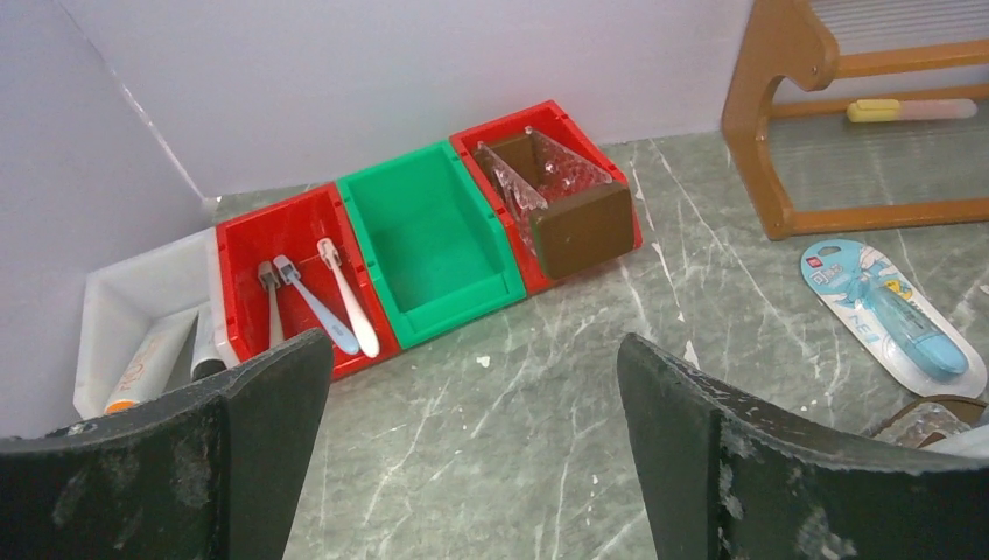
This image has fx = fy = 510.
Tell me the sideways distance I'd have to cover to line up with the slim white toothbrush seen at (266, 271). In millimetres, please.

About 224 millimetres left, I think.

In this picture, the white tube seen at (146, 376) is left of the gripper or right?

left

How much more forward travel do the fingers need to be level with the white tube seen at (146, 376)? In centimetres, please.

About 11.8 centimetres along the axis.

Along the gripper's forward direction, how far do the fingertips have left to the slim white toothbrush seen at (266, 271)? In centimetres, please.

24.5 centimetres forward.

